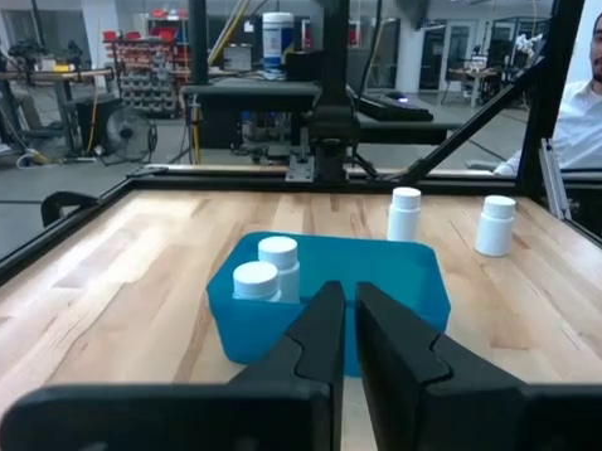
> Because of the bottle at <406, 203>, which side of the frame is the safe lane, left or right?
Left
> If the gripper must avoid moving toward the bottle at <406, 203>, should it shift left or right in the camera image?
Left
